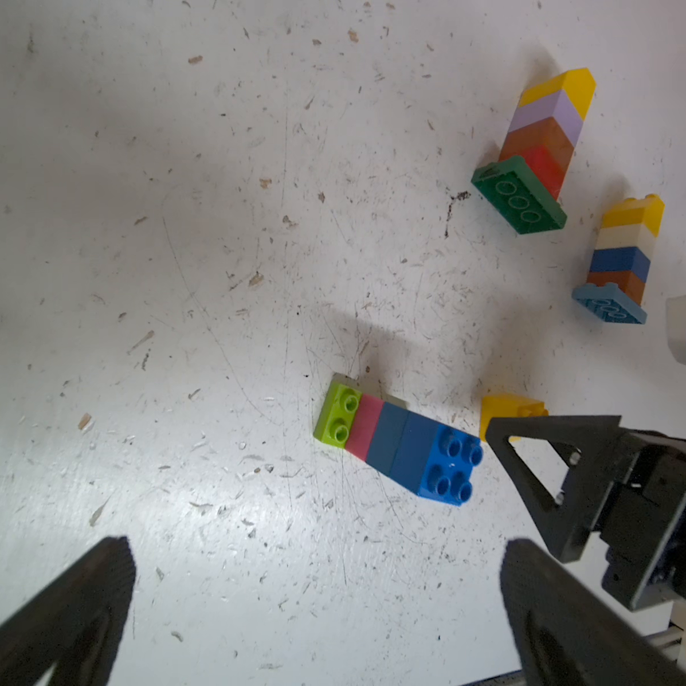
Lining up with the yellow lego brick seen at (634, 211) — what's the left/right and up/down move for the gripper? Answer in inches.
10.5in to the right and 1.4in up
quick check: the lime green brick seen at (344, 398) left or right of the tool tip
Right
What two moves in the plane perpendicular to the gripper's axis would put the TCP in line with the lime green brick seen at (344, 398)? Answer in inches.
0.6in to the right and 1.2in down
